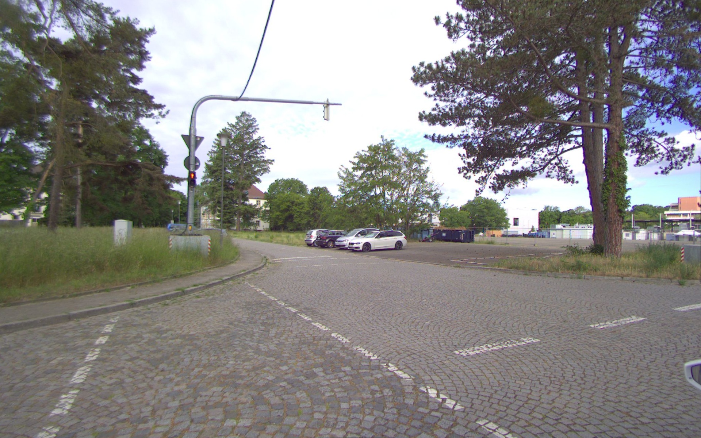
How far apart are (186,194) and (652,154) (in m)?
24.5

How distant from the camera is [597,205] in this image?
1747 centimetres

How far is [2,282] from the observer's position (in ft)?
22.5

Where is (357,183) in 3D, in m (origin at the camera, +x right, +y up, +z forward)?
(0.39, 3.54, 34.69)

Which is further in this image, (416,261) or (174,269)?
(416,261)

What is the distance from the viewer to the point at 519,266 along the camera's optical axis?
44.9ft

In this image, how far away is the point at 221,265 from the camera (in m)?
13.0

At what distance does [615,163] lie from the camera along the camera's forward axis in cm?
1596

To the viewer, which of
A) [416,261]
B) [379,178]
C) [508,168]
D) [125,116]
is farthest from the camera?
[379,178]

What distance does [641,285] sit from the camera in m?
9.82

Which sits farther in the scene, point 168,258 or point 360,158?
point 360,158

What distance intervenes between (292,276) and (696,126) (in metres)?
19.1

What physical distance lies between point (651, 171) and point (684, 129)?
5062 millimetres

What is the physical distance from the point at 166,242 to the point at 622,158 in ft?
61.7

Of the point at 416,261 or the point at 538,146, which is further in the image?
the point at 538,146

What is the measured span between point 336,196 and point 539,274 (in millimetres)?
26397

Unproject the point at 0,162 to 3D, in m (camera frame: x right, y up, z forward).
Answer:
(-50.91, 8.14, 51.86)

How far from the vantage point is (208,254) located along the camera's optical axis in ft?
43.7

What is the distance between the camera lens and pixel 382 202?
3763 cm

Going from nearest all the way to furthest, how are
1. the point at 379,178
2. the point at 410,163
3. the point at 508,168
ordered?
the point at 508,168, the point at 379,178, the point at 410,163

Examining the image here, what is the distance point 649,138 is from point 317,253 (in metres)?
19.0

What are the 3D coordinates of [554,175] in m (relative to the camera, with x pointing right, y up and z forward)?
(13.27, 2.94, 23.71)

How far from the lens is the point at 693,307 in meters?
7.03
